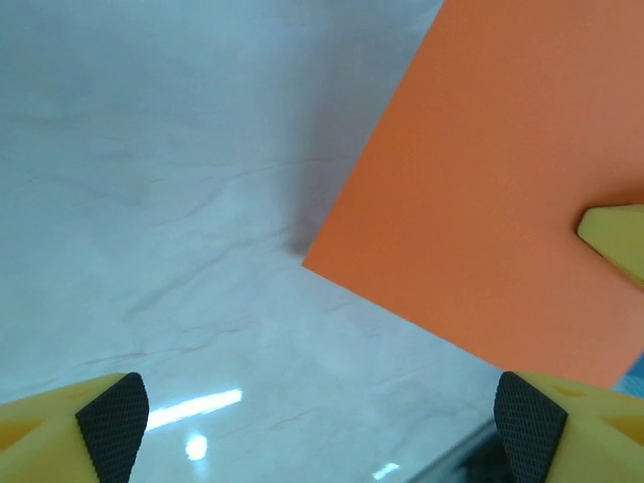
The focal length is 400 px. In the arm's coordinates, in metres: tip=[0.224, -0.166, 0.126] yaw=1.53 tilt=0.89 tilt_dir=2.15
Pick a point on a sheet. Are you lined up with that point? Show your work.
Sheet: pixel (493, 191)
Going straight down, the gripper lands at: (134, 325)
Error right in the image ~ 0.130 m
Error up in the image ~ 0.060 m
Image right, in the arm's axes = (cos(yaw), sin(yaw)) = (cos(1.53), sin(1.53)) = (0.041, 0.999)
Image up, in the arm's axes = (-sin(yaw), cos(yaw)) = (-0.999, 0.041)
Move = error right * image right + error up * image up = 0.130 * (0.041, 0.999) + 0.060 * (-0.999, 0.041) = (-0.055, 0.132) m
New position = tip + move = (0.224, -0.166) + (-0.055, 0.132) = (0.169, -0.034) m
Distance to move = sqrt((-0.055)**2 + 0.132**2) = 0.143 m
Lined up (within 0.02 m)? 0.143 >= 0.02, so no
